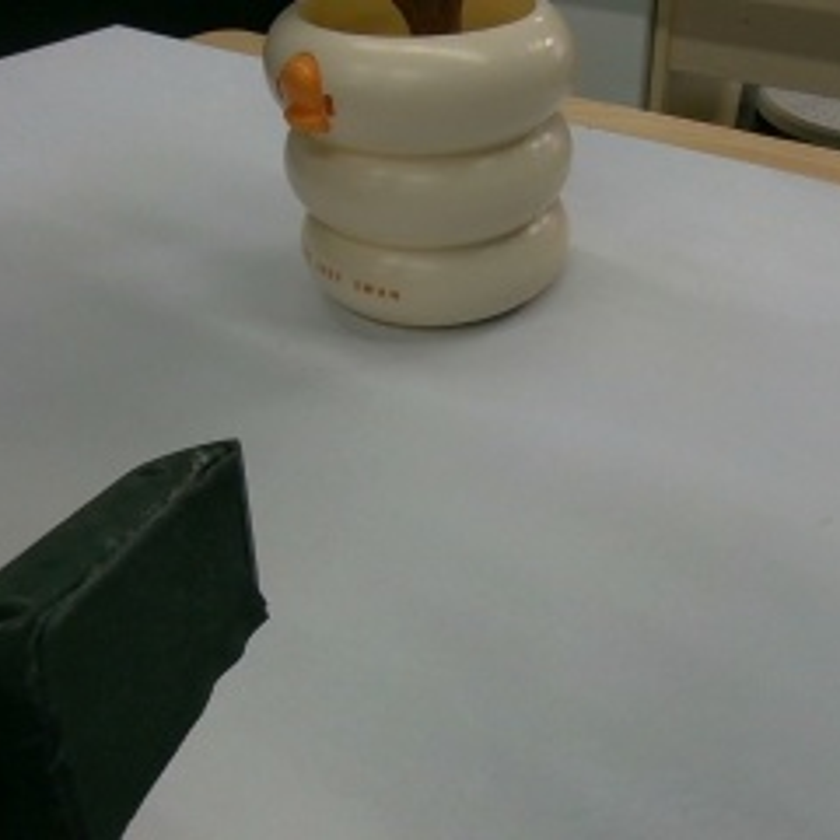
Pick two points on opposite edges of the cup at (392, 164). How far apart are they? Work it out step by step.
Actual span ≈ 9.6 cm
Opposite edges: (285, 164), (568, 164)
Span in pixels = 568 - 285 = 283 px
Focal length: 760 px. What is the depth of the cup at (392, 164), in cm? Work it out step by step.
Distance from the camera = focal length * actual span / span in pixels = 760 * 9.6 / 283 = 25.8 cm
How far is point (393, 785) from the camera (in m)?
0.16
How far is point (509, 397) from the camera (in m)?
0.26
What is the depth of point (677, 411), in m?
0.25
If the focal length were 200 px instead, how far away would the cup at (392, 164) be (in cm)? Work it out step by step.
Distance from the camera = focal length * actual span / span in pixels = 200 * 9.6 / 283 = 6.8 cm
